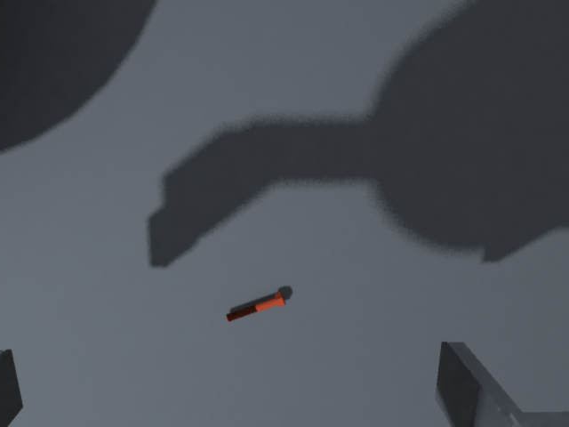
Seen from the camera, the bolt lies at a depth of 14.3 cm.
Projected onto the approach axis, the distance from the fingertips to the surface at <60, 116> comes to 4.6 cm.
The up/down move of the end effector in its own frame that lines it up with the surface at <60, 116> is 6.3 cm up.
